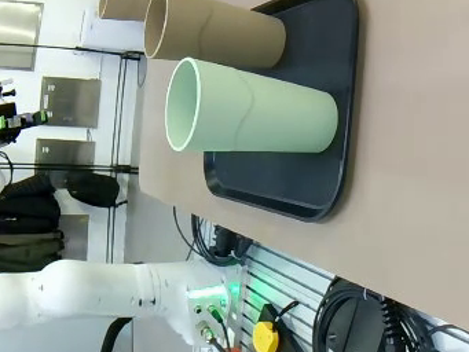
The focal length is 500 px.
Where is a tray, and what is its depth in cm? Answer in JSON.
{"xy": [311, 169], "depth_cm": 53.8}
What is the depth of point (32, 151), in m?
3.810
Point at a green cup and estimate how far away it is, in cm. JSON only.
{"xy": [251, 114], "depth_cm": 44.2}
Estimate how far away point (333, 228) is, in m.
0.508
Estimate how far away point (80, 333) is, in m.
4.170
